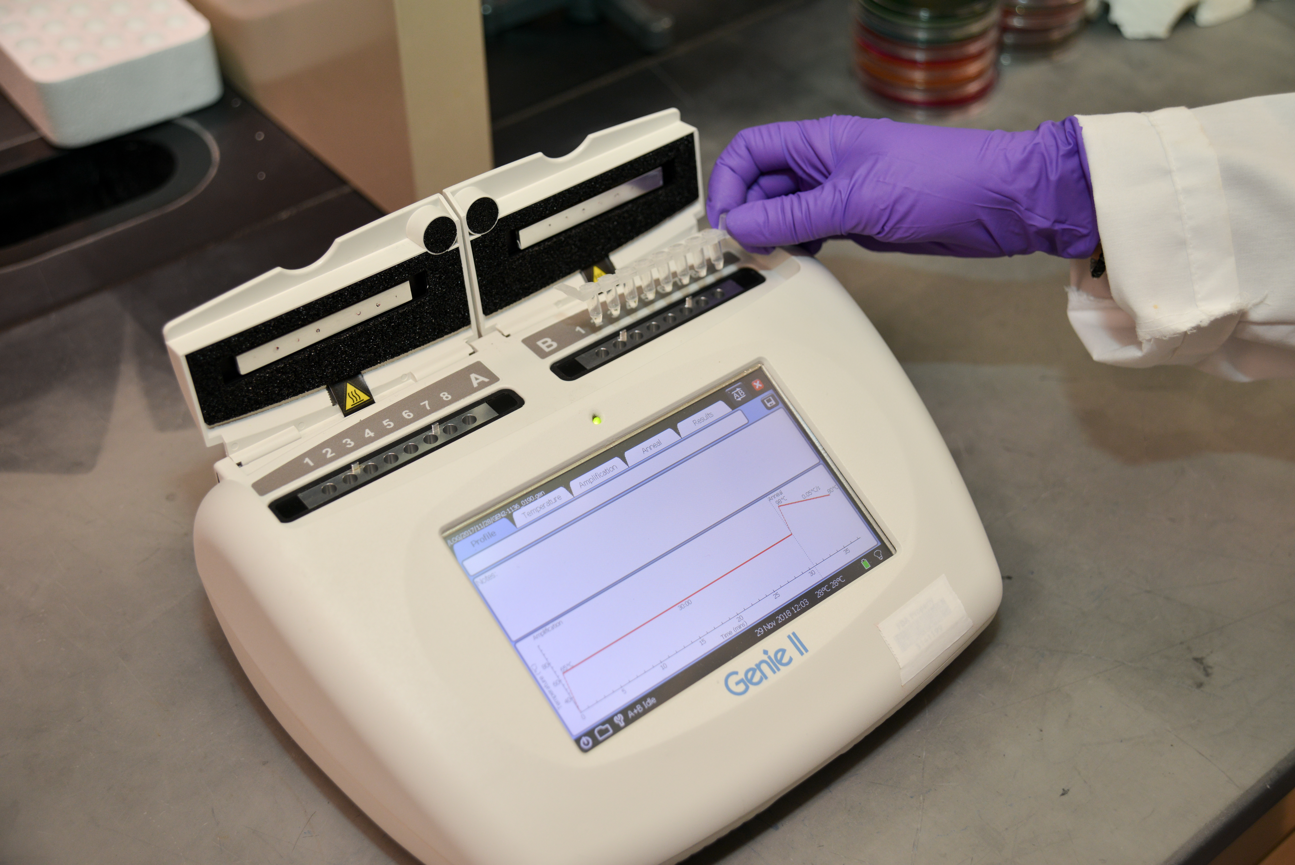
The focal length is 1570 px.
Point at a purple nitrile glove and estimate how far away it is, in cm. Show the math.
Pixel: (908, 187)
Endpoints: (714, 179), (1090, 195)
Size in pixels = √((1090 − 714)² + (195 − 179)²) = 376 px
Actual size ≈ 17.7 cm
Depth = focal length × actual size ÷ size in pixels = 1570 × 17.7 ÷ 376 = 73.9 cm
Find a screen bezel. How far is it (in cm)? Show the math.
Pixel: (737, 638)
Endpoints: (492, 619), (858, 494)
Size in pixels = √((858 − 492)² + (619 − 494)²) = 387 px
Actual size ≈ 15.9 cm
Depth = focal length × actual size ÷ size in pixels = 1570 × 15.9 ÷ 387 = 64.5 cm
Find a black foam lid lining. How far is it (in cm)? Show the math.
Pixel: (335, 348)
Endpoints: (196, 397), (465, 285)
Size in pixels = √((465 − 196)² + (397 − 285)²) = 291 px
Actual size ≈ 12.3 cm
Depth = focal length × actual size ÷ size in pixels = 1570 × 12.3 ÷ 291 = 66.4 cm
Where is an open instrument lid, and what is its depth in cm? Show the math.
Pixel: (321, 324)
Endpoints: (187, 400), (461, 246)
Size in pixels = √((461 − 187)² + (400 − 246)²) = 314 px
Actual size ≈ 13.1 cm
Depth = focal length × actual size ÷ size in pixels = 1570 × 13.1 ÷ 314 = 65.5 cm
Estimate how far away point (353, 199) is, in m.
0.902
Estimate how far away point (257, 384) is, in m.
0.648
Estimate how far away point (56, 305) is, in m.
0.849
